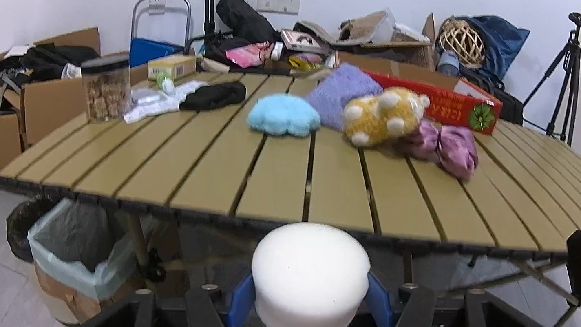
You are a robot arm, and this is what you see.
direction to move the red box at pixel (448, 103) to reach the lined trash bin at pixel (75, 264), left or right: left
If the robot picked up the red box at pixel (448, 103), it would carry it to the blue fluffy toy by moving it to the left in the frame.
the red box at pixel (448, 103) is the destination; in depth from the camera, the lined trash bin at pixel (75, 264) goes farther
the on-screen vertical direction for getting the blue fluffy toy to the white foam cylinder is down
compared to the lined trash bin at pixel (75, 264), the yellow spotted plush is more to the right in this shot.
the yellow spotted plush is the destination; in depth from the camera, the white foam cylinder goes farther
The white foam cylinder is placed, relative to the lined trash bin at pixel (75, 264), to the right in this shot.
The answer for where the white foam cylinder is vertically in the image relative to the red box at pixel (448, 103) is down.
